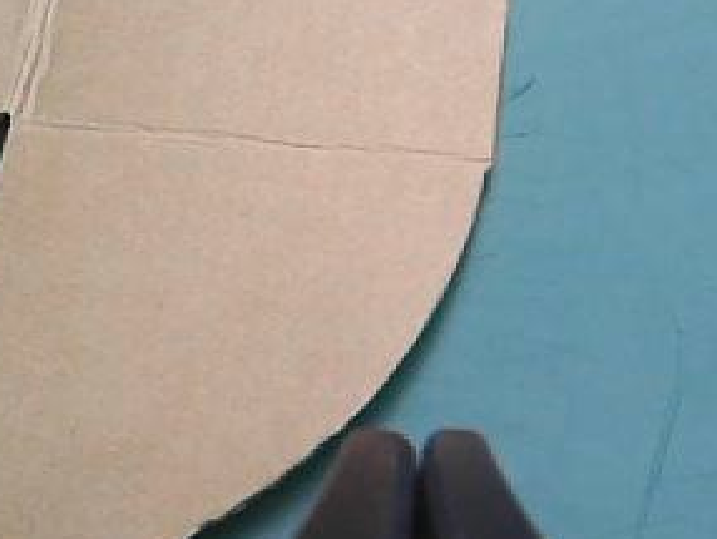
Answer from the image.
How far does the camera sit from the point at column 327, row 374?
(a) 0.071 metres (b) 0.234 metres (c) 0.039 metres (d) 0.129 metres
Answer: b
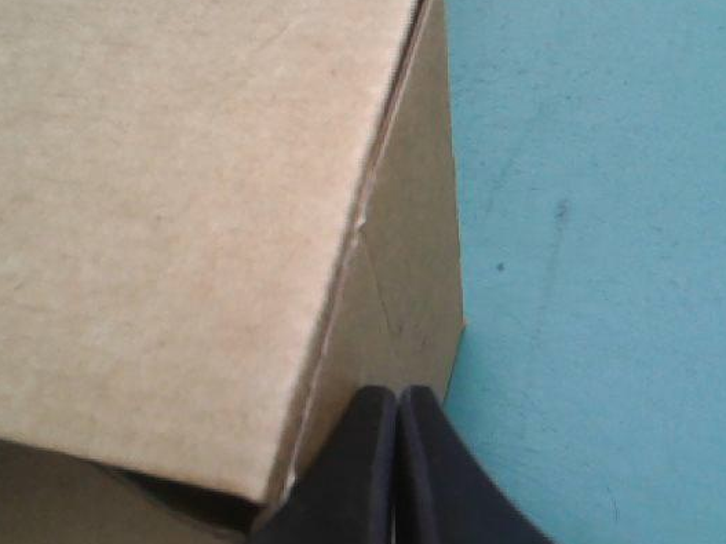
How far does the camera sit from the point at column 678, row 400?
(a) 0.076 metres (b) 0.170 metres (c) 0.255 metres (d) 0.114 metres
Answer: c
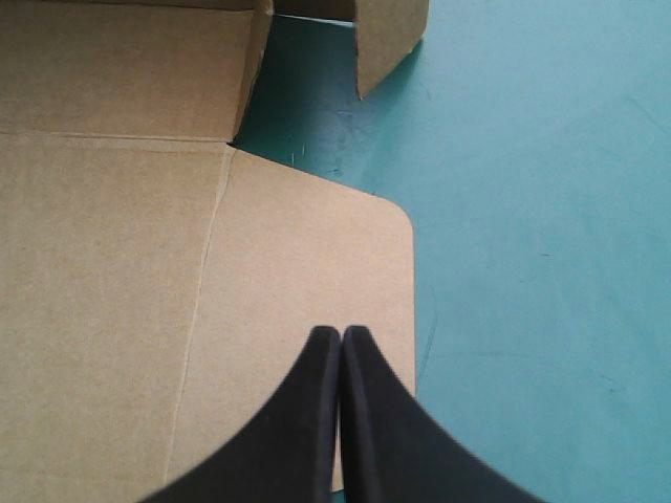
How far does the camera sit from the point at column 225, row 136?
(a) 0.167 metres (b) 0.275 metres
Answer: b
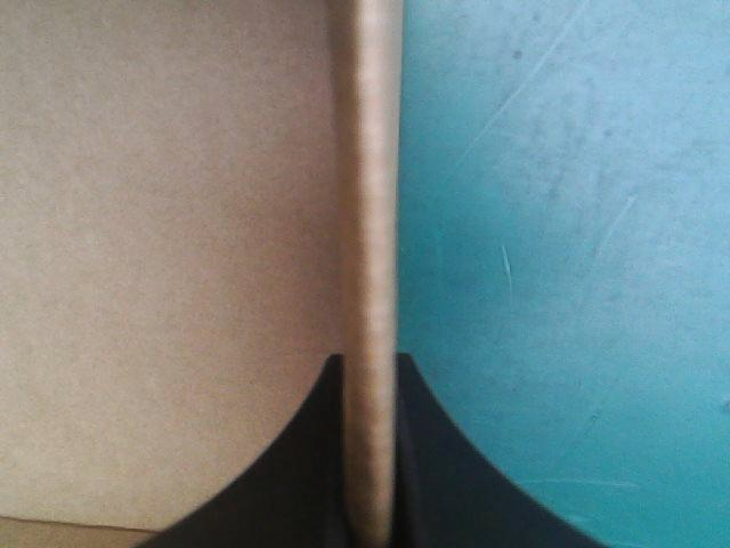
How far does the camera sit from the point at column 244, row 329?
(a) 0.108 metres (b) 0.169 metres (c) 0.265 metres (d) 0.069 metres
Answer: b
